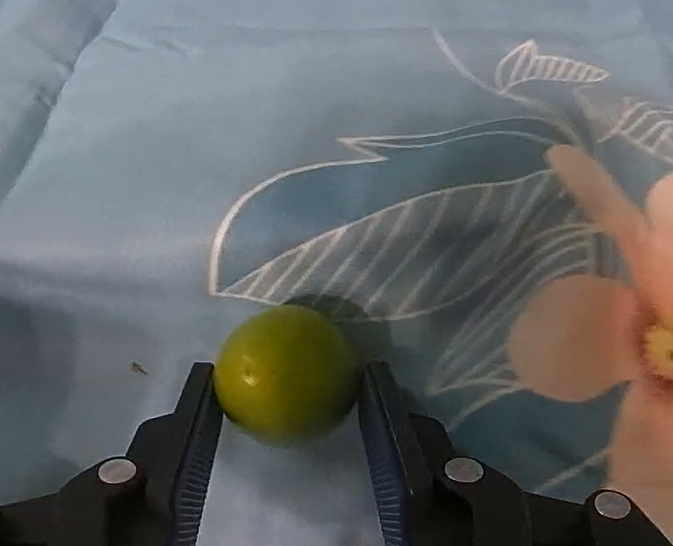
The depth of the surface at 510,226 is 11.3cm.
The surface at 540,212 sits 11.0cm from the camera.
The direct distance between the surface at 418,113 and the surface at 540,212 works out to 6.3cm.
